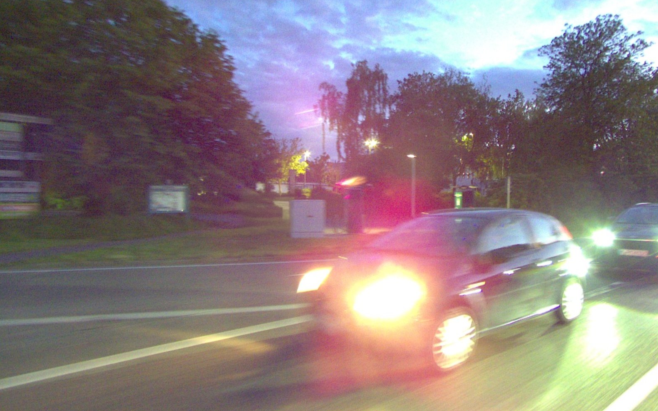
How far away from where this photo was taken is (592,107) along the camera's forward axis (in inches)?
1280

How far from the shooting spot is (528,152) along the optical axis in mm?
55087

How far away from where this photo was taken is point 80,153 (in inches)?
763

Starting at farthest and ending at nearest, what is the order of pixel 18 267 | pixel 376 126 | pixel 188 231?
pixel 376 126
pixel 188 231
pixel 18 267

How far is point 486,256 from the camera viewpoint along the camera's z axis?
4.07 meters

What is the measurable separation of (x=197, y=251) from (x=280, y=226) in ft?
36.8

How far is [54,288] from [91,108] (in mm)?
14423

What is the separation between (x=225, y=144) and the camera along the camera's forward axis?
2838 centimetres

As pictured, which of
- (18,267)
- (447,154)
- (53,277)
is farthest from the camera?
(447,154)

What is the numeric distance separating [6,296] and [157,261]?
12.7 ft

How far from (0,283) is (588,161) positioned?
40416 millimetres

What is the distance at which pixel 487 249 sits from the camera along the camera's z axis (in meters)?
4.74

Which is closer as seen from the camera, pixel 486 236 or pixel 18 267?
pixel 486 236

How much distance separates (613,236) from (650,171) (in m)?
38.3

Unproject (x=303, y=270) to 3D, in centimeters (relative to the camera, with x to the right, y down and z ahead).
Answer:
(-59, 148, 975)

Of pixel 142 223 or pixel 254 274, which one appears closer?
pixel 254 274

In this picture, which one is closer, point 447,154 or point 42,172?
point 42,172

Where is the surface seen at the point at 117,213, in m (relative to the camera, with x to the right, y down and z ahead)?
(-10.25, 0.37, 20.72)

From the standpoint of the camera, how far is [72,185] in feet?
77.4

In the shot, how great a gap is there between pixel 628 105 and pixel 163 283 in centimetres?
3518

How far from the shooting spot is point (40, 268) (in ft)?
34.2

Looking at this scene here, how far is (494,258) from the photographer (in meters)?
4.04

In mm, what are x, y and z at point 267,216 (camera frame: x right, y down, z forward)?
(-3522, 643, 24039)
